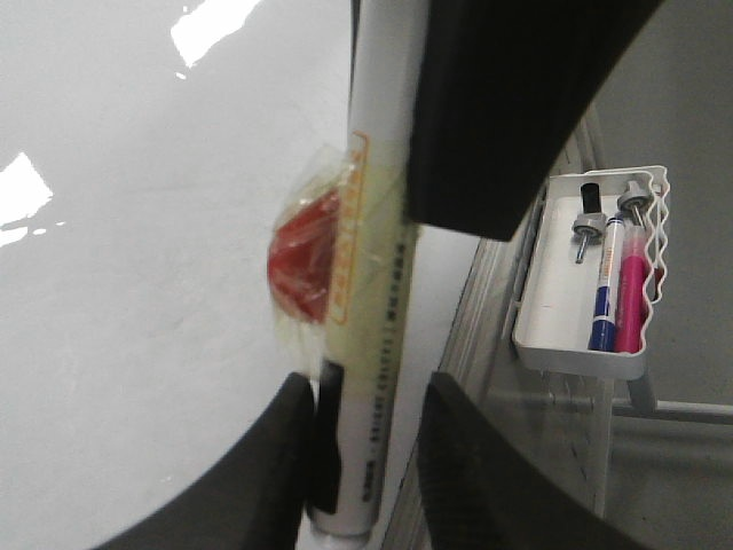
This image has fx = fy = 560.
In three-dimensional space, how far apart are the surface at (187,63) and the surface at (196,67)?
0.4 cm.
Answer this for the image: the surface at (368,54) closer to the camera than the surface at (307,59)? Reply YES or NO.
YES.
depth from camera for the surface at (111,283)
19.7 cm.
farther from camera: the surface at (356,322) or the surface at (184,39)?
The surface at (184,39).
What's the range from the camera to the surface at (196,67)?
26.5 cm.
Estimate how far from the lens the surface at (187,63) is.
26.3 cm.
